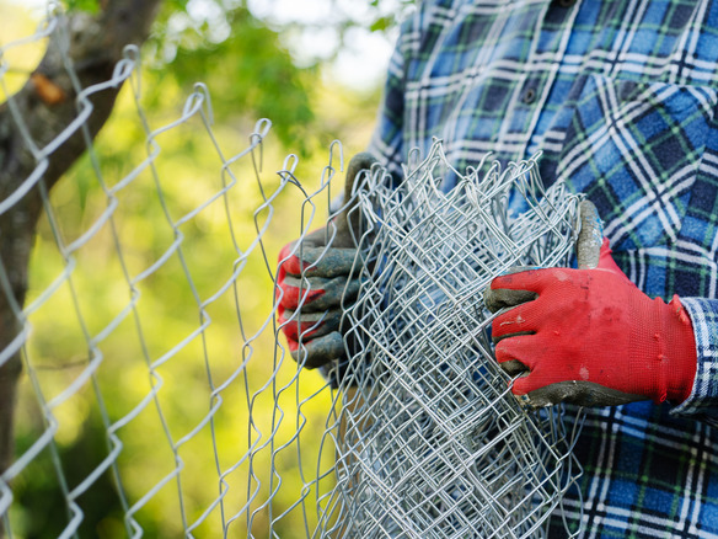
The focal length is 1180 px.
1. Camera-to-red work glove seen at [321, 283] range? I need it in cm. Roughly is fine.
95 cm
